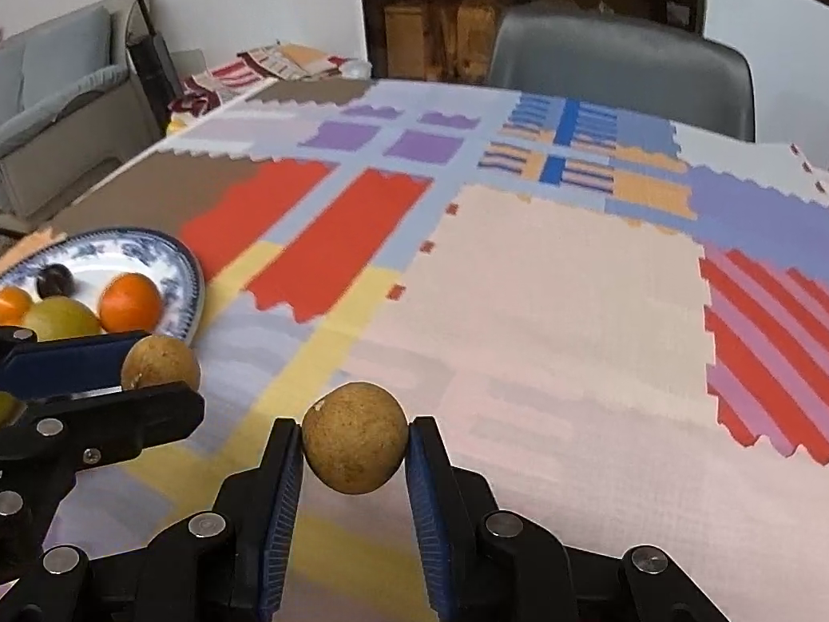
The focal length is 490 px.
Would a small pan to the left move the blue-and-white plate near <95, 256> closer to the edge of the picture?
A: no
B: yes
A
Which image half, right or left, should the arm drop a lid in so it is on the other side from the part of the blue-and-white plate near <95, 256>?
A: left
B: right
B
